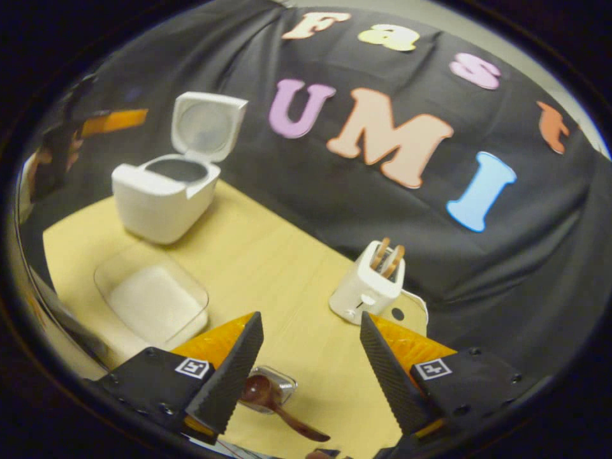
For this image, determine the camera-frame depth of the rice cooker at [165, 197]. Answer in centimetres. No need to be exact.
35 centimetres
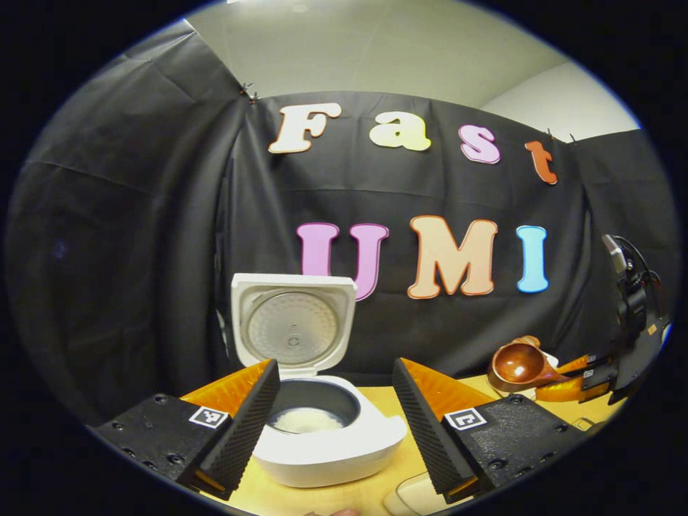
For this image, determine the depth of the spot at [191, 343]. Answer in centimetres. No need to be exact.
56 centimetres
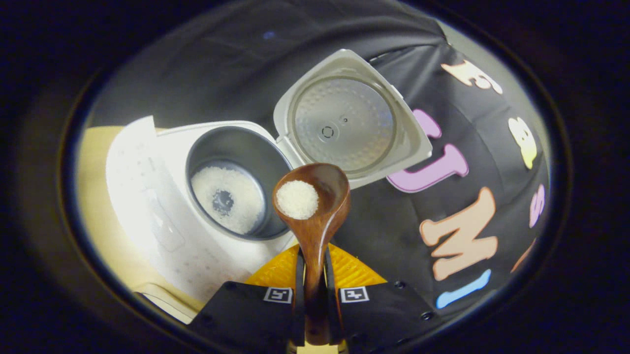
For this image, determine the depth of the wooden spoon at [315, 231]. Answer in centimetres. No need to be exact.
12 centimetres
